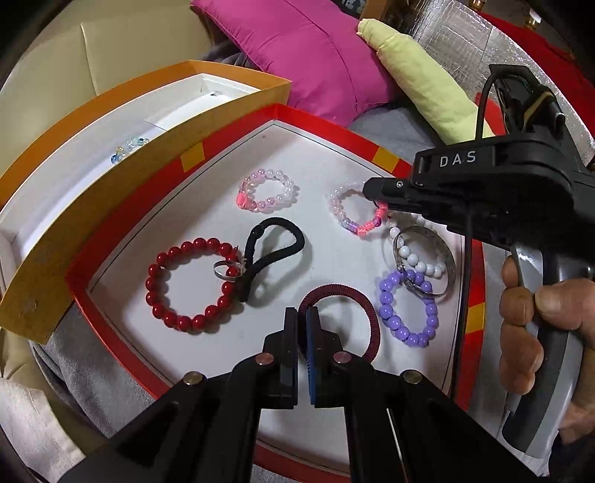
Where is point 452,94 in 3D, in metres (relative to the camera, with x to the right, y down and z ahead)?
(0.258, -0.267, 0.241)

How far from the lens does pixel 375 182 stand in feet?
0.526

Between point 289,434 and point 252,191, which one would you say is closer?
point 289,434

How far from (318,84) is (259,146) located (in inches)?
5.33

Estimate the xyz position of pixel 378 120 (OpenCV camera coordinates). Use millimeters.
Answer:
(135, -223, 314)

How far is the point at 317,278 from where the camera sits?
5.70 inches

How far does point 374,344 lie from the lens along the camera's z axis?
120mm

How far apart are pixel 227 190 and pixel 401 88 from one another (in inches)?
13.99

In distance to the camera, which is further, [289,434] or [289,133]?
[289,133]

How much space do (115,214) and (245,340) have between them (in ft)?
0.391

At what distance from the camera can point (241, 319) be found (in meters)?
0.124

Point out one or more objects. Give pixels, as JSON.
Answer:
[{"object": "purple bracelet", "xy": [405, 308]}, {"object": "maroon hair tie", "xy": [372, 320]}]

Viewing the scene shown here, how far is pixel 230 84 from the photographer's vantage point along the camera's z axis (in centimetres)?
22.7

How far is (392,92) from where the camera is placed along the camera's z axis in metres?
0.318

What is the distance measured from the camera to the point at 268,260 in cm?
12.6

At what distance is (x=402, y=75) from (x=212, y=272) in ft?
1.310

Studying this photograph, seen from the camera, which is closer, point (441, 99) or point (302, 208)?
point (302, 208)

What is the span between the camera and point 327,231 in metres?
0.166
